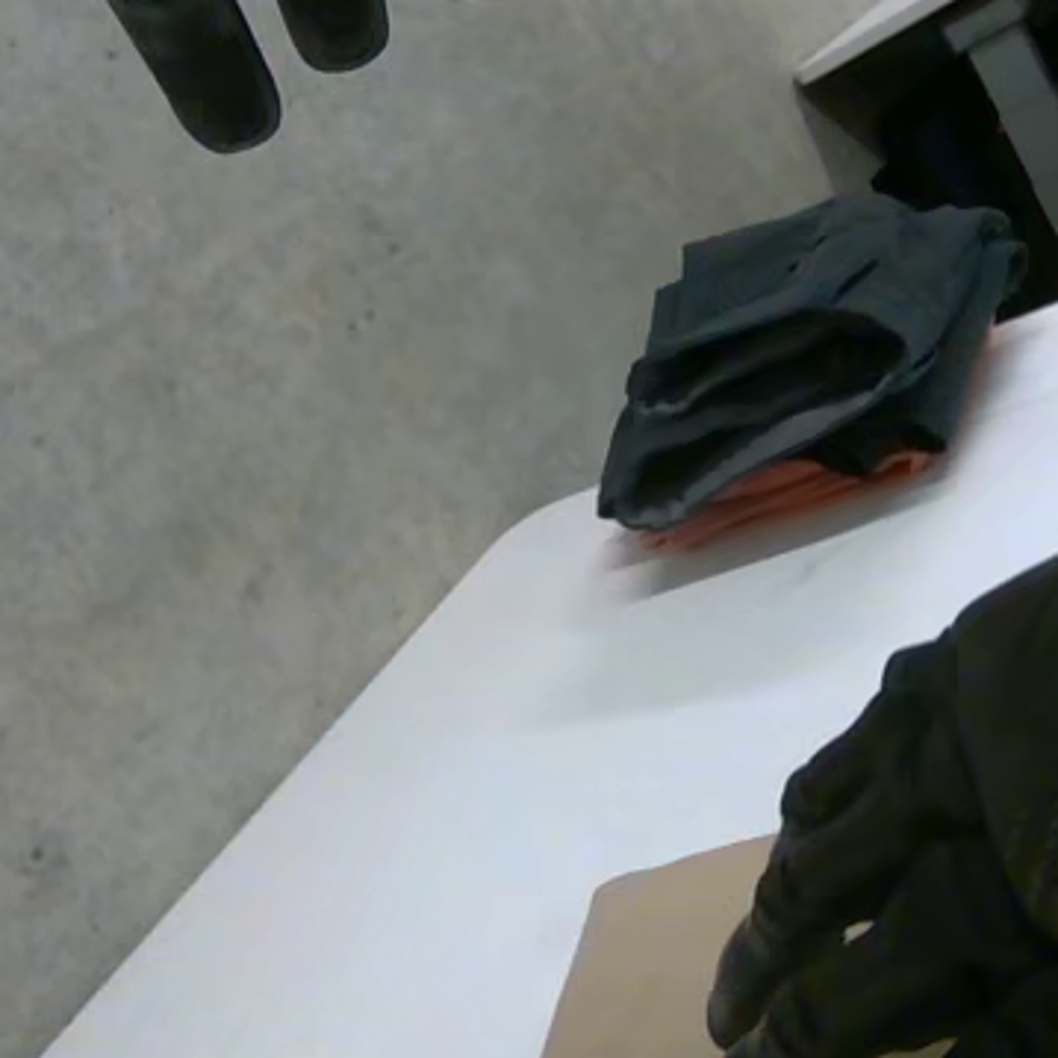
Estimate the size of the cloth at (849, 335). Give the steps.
True span ≈ 20.6 cm
Edges: (629, 394), (1003, 295)
Span in pixels = √((1003 − 629)² + (394 − 295)²) = 387 px
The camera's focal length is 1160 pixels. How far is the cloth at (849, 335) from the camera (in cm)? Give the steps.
Depth = focal length × true span ÷ span in pixels = 1160 × 20.6 ÷ 387 = 61.7 cm
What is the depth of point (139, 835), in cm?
66.6
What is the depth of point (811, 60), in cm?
175.7
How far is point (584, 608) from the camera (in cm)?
70.6
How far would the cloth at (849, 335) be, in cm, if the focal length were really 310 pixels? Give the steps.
Depth = focal length × true span ÷ span in pixels = 310 × 20.6 ÷ 387 = 16.5 cm
